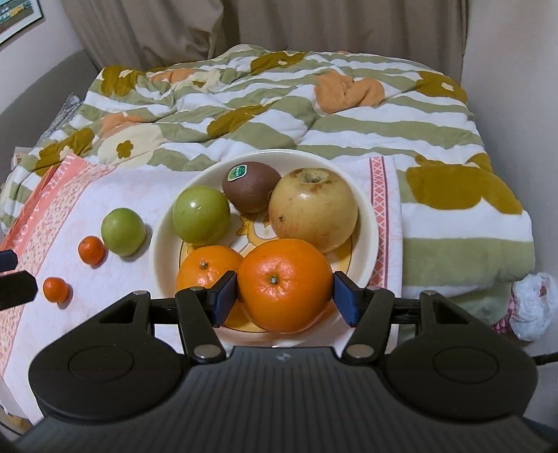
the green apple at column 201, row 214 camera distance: 21.5 centimeters
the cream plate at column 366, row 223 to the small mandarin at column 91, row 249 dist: 29.8 centimeters
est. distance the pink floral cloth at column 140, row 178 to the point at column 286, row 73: 74.4 centimeters
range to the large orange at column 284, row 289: 12.0 centimeters
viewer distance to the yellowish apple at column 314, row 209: 18.6 centimeters
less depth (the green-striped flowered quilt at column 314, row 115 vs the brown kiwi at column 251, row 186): the brown kiwi
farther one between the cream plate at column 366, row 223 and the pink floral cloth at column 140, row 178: the pink floral cloth
